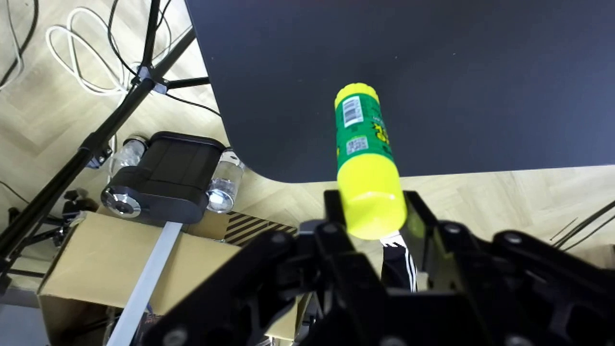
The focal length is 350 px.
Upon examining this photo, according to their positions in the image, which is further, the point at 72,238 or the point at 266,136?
the point at 72,238

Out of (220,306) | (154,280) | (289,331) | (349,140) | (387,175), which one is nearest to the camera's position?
(220,306)

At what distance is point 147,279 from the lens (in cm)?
101.2

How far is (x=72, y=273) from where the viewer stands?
1038mm

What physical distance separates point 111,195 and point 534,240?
1.083m

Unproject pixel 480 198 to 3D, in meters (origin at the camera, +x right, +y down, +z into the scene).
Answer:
(0.657, 0.092, 1.352)

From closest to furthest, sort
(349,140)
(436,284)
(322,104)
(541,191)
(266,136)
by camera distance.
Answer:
(436,284) < (349,140) < (322,104) < (266,136) < (541,191)

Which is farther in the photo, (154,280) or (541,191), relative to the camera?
(541,191)

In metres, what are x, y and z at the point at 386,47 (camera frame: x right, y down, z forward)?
(0.054, -0.090, 0.250)

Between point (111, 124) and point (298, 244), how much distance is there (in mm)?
500

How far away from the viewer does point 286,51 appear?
0.255 meters

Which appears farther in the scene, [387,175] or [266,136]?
[266,136]

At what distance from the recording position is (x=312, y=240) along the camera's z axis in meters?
0.128

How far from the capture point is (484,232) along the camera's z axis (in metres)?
1.475

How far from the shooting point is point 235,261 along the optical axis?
0.352ft

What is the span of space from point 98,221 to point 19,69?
520mm

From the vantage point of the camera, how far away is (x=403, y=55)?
253mm

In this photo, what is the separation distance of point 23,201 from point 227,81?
1634 millimetres

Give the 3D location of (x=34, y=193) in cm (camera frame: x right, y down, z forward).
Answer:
(-110.8, 7.8, 142.2)

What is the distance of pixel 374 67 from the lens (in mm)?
259

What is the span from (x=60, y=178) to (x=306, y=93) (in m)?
0.342

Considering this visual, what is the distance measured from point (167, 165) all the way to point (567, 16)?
1.070m

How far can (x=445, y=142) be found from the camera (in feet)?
0.987
